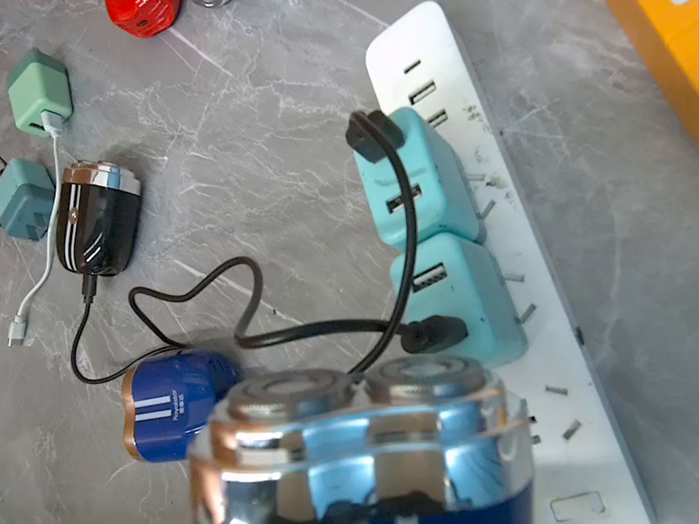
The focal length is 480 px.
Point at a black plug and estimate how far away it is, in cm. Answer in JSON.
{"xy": [431, 334], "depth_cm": 13.8}
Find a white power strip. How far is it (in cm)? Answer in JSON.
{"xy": [592, 515], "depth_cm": 16.4}
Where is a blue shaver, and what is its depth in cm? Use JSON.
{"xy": [365, 485], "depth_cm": 6.8}
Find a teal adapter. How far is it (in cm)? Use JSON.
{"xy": [445, 212], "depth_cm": 14.9}
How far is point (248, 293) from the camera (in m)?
0.278
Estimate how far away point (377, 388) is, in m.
0.074
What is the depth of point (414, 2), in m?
0.240
